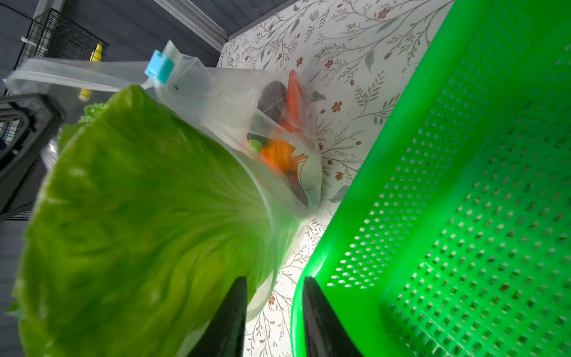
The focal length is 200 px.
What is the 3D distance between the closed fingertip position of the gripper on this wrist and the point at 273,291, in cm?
23.9

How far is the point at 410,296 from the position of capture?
0.613 ft

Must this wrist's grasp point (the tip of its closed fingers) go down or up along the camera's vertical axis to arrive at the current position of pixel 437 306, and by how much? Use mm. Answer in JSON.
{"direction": "down", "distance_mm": 57}

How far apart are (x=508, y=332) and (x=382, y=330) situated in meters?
0.088

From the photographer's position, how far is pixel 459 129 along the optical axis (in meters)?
0.166

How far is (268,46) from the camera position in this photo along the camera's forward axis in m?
0.471

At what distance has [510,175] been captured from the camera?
16.1 cm

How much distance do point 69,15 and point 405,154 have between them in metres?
0.753

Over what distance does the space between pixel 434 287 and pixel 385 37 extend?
28.2 cm

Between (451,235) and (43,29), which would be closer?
(451,235)

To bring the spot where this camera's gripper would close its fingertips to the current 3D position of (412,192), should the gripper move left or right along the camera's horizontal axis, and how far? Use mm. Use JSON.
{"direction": "right", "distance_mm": 119}

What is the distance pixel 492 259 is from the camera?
158mm

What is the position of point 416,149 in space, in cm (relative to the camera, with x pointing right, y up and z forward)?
(10.7, 1.7, 15.2)

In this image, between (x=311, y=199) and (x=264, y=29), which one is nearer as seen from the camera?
(x=311, y=199)

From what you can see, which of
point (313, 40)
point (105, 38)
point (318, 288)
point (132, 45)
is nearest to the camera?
point (318, 288)

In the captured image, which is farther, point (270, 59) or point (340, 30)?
point (270, 59)

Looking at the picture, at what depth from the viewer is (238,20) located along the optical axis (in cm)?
61.9

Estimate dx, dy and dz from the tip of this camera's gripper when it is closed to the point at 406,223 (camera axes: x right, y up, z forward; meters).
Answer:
(0.122, 0.008, 0.089)

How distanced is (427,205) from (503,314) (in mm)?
84

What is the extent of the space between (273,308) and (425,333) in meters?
0.188

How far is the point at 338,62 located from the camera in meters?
0.316

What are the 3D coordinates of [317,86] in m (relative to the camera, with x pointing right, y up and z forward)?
(0.071, 0.136, 0.334)

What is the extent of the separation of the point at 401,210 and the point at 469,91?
9.9 centimetres

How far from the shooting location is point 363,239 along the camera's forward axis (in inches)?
6.42

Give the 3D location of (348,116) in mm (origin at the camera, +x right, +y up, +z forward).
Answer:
(103, 76, 282)

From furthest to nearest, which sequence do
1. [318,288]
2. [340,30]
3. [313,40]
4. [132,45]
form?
[132,45] > [313,40] > [340,30] > [318,288]

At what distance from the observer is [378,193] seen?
0.500 ft
